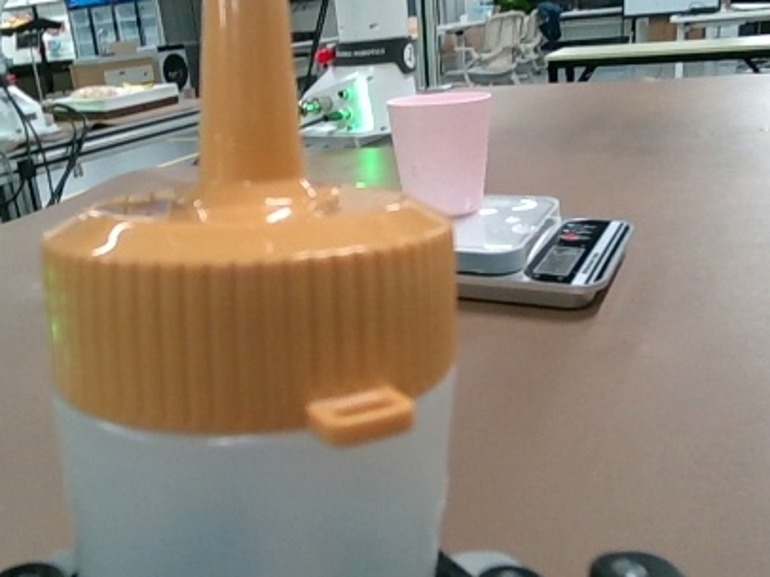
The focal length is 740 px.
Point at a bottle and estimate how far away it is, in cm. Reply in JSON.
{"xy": [253, 325], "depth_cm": 7.5}
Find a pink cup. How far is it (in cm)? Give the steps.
Location: (442, 128)
Edges: (395, 153), (486, 153)
Apparent span = 486 − 395 = 91 px
True span ≈ 6.5 cm
Distance = focal length × true span ÷ apparent span = 740 × 6.5 ÷ 91 = 52.9 cm
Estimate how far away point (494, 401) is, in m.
0.356
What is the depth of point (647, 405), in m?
0.339
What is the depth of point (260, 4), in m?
0.094
